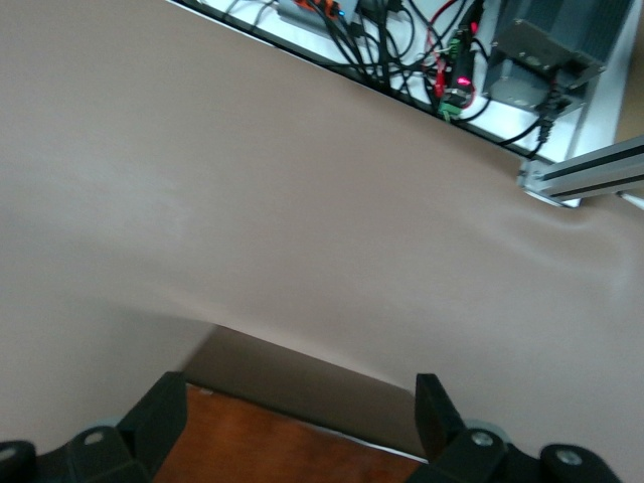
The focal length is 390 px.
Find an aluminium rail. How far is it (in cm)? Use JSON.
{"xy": [594, 171], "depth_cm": 40.6}
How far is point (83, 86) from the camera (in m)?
0.470
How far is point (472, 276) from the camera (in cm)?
52.3
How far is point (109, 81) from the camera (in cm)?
47.5
